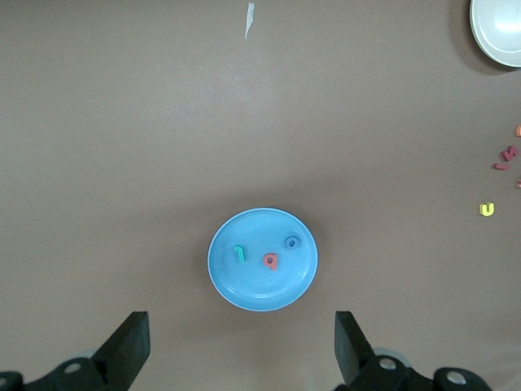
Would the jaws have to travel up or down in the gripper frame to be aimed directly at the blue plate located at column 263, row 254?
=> down
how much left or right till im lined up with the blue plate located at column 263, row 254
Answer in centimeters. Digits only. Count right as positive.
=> 1.0
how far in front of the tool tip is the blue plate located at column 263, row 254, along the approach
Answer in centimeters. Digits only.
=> 41.7
